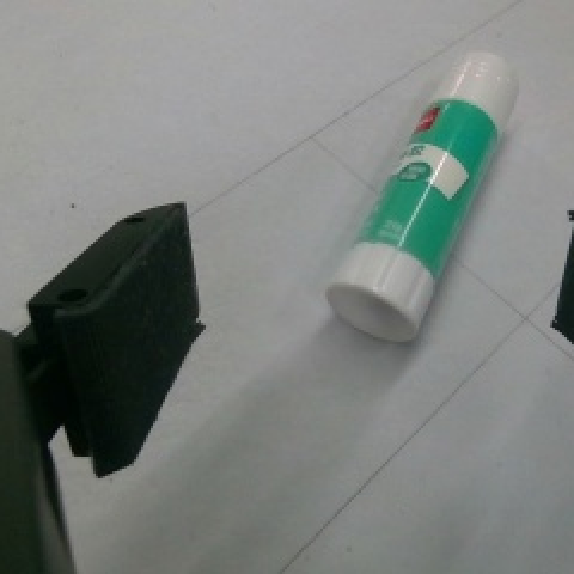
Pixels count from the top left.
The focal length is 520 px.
The green glue stick at <381, 288> is approximately 2.3 cm in width.
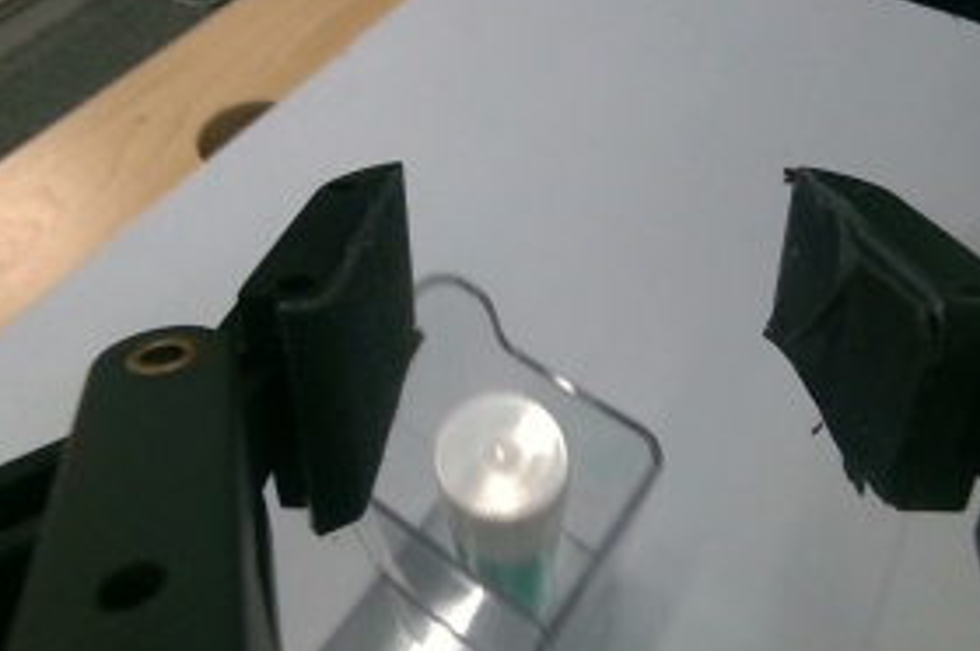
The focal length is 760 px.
The white cap at <502, 446> is approximately 2.3 cm in width.
